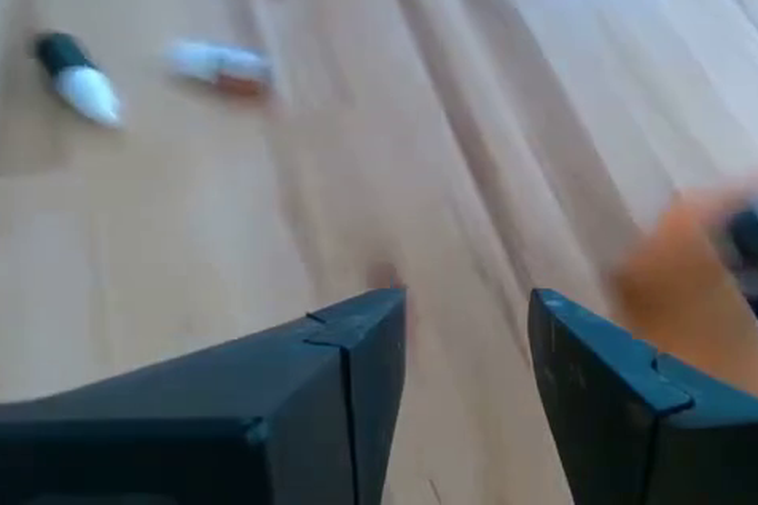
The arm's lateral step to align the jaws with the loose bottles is 16 centimeters to the left.
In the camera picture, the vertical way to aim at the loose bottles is up.
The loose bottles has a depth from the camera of 22 centimeters.
